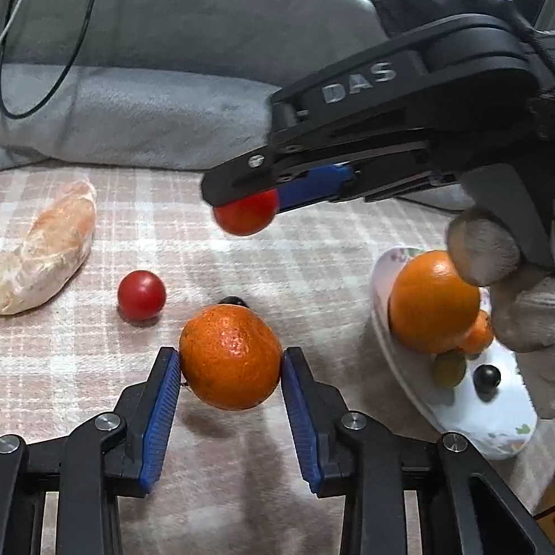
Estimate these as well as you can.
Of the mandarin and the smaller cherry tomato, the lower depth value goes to the mandarin.
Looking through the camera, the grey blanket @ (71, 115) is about 209 mm away.
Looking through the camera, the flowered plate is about 152 mm away.
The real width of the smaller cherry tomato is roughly 24 mm.
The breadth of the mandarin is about 40 mm.
